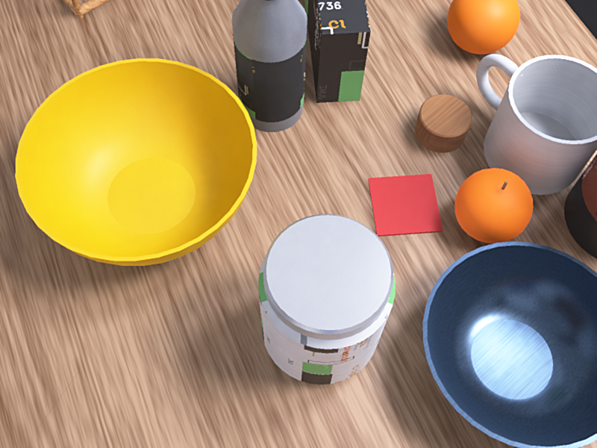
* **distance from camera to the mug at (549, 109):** 62.5cm.
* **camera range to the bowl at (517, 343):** 53.6cm.
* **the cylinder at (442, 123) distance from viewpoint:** 60.0cm.
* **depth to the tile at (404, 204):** 59.1cm.
